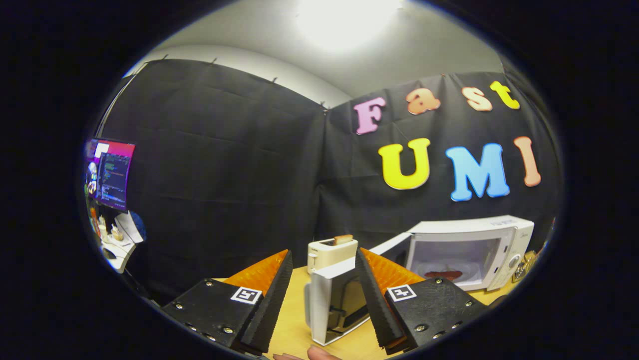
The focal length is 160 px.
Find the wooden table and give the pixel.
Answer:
[292, 320]

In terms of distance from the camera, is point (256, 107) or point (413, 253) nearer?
point (413, 253)

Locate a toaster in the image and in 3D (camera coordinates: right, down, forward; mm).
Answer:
[330, 252], at (24, 265, 529)

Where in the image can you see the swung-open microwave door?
(335, 300)

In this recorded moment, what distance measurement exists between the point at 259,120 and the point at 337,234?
98.6cm

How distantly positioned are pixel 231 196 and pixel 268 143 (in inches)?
17.51

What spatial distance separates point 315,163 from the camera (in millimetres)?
1170

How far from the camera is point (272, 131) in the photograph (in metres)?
0.99

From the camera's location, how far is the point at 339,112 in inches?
50.10

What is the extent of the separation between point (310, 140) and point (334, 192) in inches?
19.01

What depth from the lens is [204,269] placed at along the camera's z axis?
60.8cm

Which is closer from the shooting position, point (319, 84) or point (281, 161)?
point (281, 161)

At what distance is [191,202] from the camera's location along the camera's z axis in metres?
0.64

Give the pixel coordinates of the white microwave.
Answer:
(491,235)

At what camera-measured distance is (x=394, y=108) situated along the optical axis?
0.93 m

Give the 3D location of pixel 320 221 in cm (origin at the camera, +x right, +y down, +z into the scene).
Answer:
(-2.6, 27.6, 109.6)

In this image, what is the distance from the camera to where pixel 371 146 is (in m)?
1.01

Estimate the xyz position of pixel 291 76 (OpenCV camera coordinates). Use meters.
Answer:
(-0.420, -1.616, 1.621)

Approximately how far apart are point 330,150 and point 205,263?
1.20 metres

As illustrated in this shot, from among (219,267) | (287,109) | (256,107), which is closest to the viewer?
(219,267)

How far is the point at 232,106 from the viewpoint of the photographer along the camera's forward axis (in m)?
0.81
